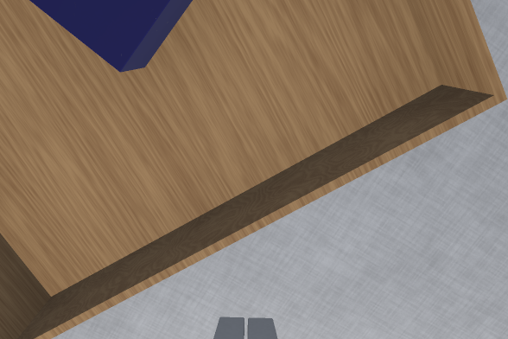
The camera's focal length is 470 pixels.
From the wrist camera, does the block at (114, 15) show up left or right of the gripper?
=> Left
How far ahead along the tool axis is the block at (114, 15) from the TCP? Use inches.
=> 4.1in
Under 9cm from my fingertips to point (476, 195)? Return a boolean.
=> False
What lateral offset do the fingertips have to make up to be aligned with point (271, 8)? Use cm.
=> 1.1cm right
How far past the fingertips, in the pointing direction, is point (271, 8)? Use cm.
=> 15.5cm
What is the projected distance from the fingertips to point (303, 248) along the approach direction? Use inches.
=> 6.2in
